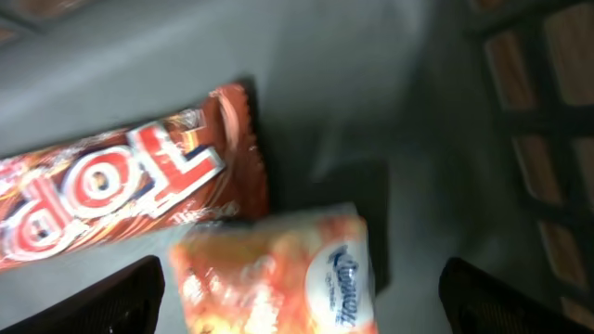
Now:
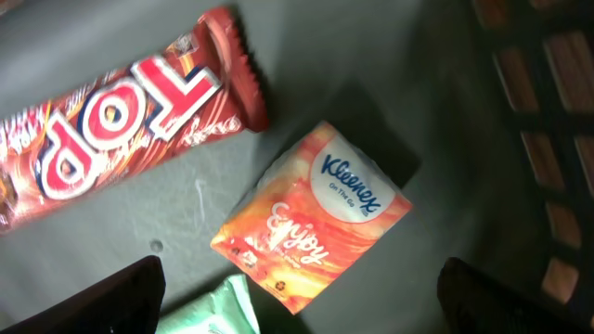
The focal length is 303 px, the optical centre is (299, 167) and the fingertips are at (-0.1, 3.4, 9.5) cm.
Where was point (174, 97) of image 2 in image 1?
[171, 175]
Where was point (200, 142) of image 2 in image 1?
[191, 222]
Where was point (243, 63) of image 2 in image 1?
[251, 143]
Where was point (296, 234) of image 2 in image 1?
out of view
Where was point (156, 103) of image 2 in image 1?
[150, 178]
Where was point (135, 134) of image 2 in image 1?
[122, 206]
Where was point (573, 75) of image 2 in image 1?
out of view
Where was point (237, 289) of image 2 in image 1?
out of view
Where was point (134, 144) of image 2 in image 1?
[118, 216]
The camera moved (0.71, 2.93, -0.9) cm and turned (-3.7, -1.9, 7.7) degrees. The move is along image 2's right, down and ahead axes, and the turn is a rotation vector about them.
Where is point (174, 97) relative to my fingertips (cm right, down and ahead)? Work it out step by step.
In image 1: (171, 175)
Lens distortion: small
Corrected for the turn = (171, 175) rotated by (3.7, 1.9, -7.7) degrees = (184, 172)
Parallax in y = 172 − 97 = 75 px
Pixels from centre = 172 − 167 = 5 px
Depth = (focal length × move down − pixels from centre × move ahead) / parallax = (303 × 2.93 − 5 × (-0.9)) / 75 = (887.79 − (-4.5)) / 75 = 892.29 / 75 = 11.9 cm
Right of the camera = (x − centre x) × depth / focal length = (174 − 299) × 11.9 / 303 = -4.9 cm
Down from the camera = (y − centre y) × depth / focal length = (97 − 167) × 11.9 / 303 = -2.7 cm
Offset = (right, down, depth) − fingertips = (-4.9, -2.7, 11.9) − (-0.1, 3.4, 9.5) = (-4.8, -6.1, 2.4) cm
Between the fingers? no
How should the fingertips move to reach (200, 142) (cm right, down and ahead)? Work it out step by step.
In image 1: (191, 222)
Lens distortion: small
Corrected for the turn = (191, 222) rotated by (3.7, 1.9, -7.7) degrees = (210, 215)
Parallax in y = 215 − 142 = 73 px
Pixels from centre = 215 − 167 = 48 px
Depth = (focal length × move down − pixels from centre × move ahead) / parallax = (303 × 2.93 − 48 × (-0.9)) / 73 = (887.79 − (-43.2)) / 73 = 930.99 / 73 = 12.8 cm
Right of the camera = (x − centre x) × depth / focal length = (200 − 299) × 12.8 / 303 = -4.2 cm
Down from the camera = (y − centre y) × depth / focal length = (142 − 167) × 12.8 / 303 = -1.1 cm
Offset = (right, down, depth) − fingertips = (-4.2, -1.1, 12.8) − (-0.1, 3.4, 9.5) = (-4.1, -4.5, 3.3) cm
Between the fingers? no
